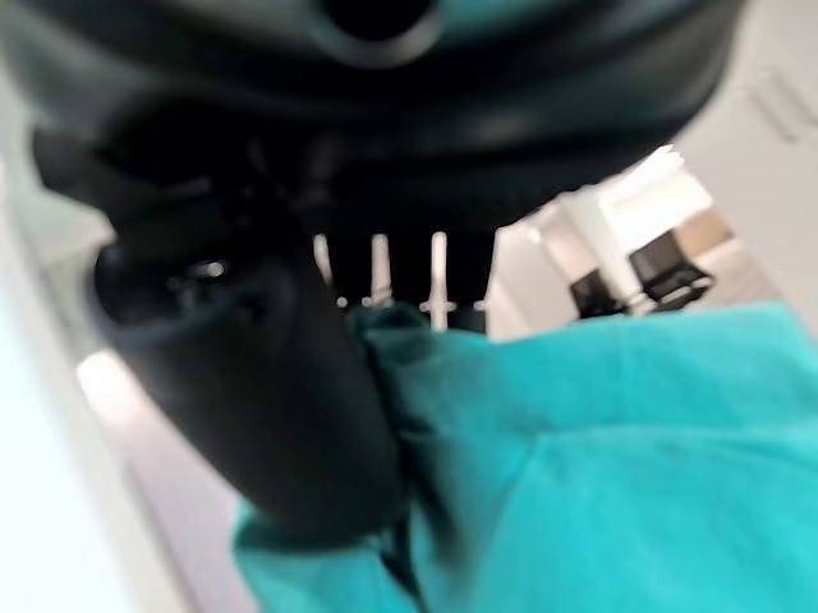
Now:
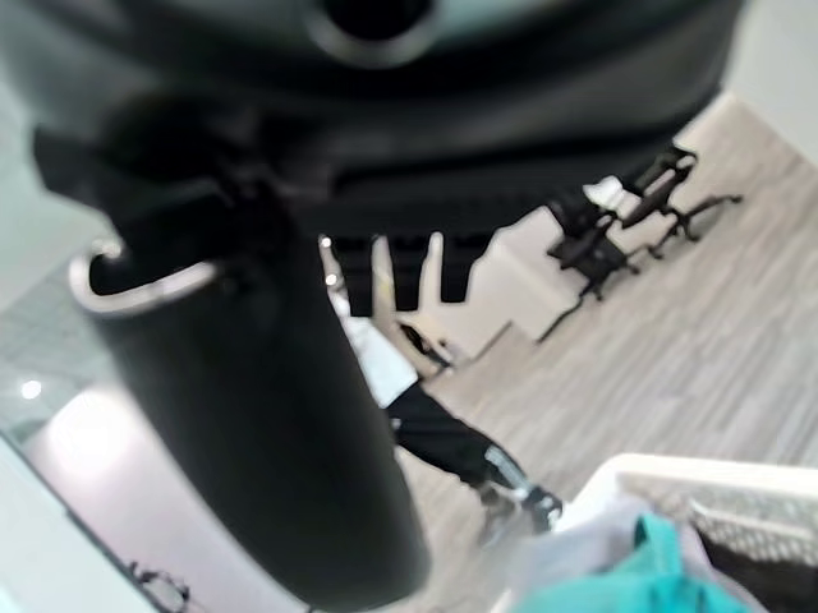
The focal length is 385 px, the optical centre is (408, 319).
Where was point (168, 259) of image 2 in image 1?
on the gripper
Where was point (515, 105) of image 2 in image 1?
on the gripper
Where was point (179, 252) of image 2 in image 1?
on the gripper
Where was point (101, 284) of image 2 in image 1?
on the gripper
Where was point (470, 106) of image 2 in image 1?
on the gripper
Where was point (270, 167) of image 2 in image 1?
on the gripper
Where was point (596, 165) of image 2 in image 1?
on the gripper
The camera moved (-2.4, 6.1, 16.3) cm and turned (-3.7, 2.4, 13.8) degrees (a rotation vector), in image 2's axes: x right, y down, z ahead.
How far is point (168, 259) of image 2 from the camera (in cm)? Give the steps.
Match in image 1: it moves with the camera, so can't triangulate
Estimated depth ≈ 6.2 cm
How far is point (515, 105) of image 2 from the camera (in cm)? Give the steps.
Match in image 1: it moves with the camera, so can't triangulate
Estimated depth ≈ 6.1 cm
